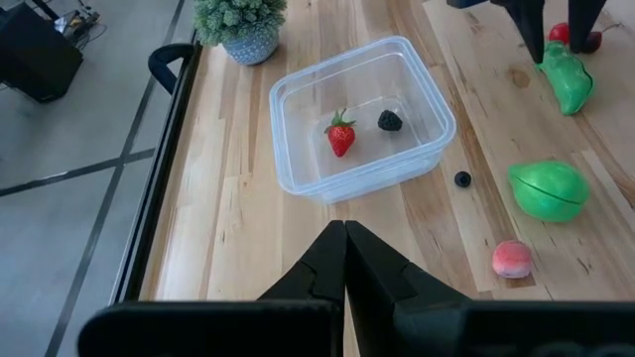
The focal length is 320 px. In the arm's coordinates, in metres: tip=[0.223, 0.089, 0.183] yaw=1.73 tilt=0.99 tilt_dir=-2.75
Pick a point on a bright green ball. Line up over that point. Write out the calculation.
Bright green ball: at (549, 190)
Spot straight below the gripper: (414, 331)
Offset right in the image: about 0.118 m
Offset up in the image: about 0.084 m
Image right, in the arm's axes = (cos(yaw), sin(yaw)) = (cos(1.73), sin(1.73)) = (-0.159, 0.987)
Image up, in the arm's axes = (-sin(yaw), cos(yaw)) = (-0.987, -0.159)
Move = offset right * image right + offset up * image up = 0.118 * (-0.159, 0.987) + 0.084 * (-0.987, -0.159) = (-0.102, 0.103) m
Goal = tip + move = (0.223, 0.089) + (-0.102, 0.103) = (0.121, 0.192) m
Length of the move = sqrt((-0.102)^2 + 0.103^2) = 0.145 m
Already lined up (within 0.02 m)? 0.145 >= 0.02, so no
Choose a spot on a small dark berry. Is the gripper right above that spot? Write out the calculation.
Small dark berry: at (463, 178)
Spot straight below the gripper: (414, 331)
Offset right in the image: about 0.068 m
Offset up in the image: about 0.130 m
Image right, in the arm's axes = (cos(yaw), sin(yaw)) = (cos(1.73), sin(1.73)) = (-0.159, 0.987)
Image up, in the arm's axes = (-sin(yaw), cos(yaw)) = (-0.987, -0.159)
Move = offset right * image right + offset up * image up = 0.068 * (-0.159, 0.987) + 0.130 * (-0.987, -0.159) = (-0.139, 0.046) m
Goal = tip + move = (0.223, 0.089) + (-0.139, 0.046) = (0.084, 0.135) m
Length of the move = sqrt((-0.139)^2 + 0.046^2) = 0.146 m
Lined up (within 0.02 m)? 0.146 >= 0.02, so no
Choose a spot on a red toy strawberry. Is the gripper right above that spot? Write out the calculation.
Red toy strawberry: at (340, 134)
Spot straight below the gripper: (414, 331)
Offset right in the image: about -0.044 m
Offset up in the image: about 0.198 m
Image right, in the arm's axes = (cos(yaw), sin(yaw)) = (cos(1.73), sin(1.73)) = (-0.159, 0.987)
Image up, in the arm's axes = (-sin(yaw), cos(yaw)) = (-0.987, -0.159)
Move = offset right * image right + offset up * image up = -0.044 * (-0.159, 0.987) + 0.198 * (-0.987, -0.159) = (-0.188, -0.075) m
Goal = tip + move = (0.223, 0.089) + (-0.188, -0.075) = (0.035, 0.014) m
Length of the move = sqrt((-0.188)^2 + (-0.075)^2) = 0.202 m
Lined up (within 0.02 m)? 0.202 >= 0.02, so no
